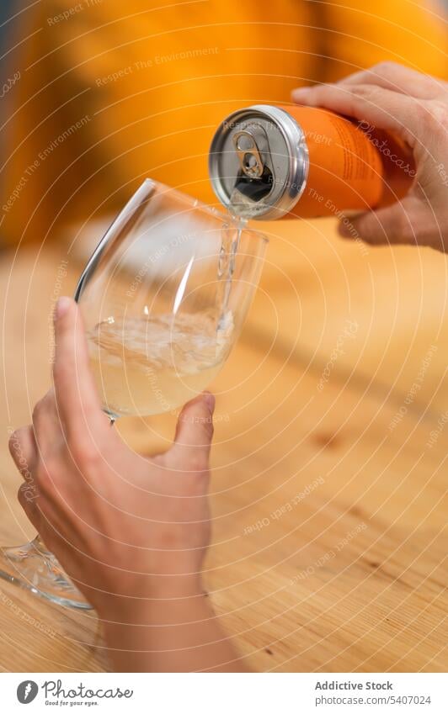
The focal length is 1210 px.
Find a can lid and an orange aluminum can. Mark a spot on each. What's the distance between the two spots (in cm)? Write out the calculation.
Can lid: pixel (258, 162), depth ≈ 58.5 cm
Orange aluminum can: pixel (305, 163), depth ≈ 57.4 cm
Gap in the image plane ≈ 2.2 cm
Depth gap = 58.5 − 57.4 = 1.1 cm
Total distance = √(gap in the image plane² + depth gap²) = √(2.2² + 1.1²) = 2.5 cm
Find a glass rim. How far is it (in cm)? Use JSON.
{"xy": [206, 208], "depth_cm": 55.5}
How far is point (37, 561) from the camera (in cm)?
56.5
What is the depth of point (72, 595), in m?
0.543
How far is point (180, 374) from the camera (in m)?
0.565
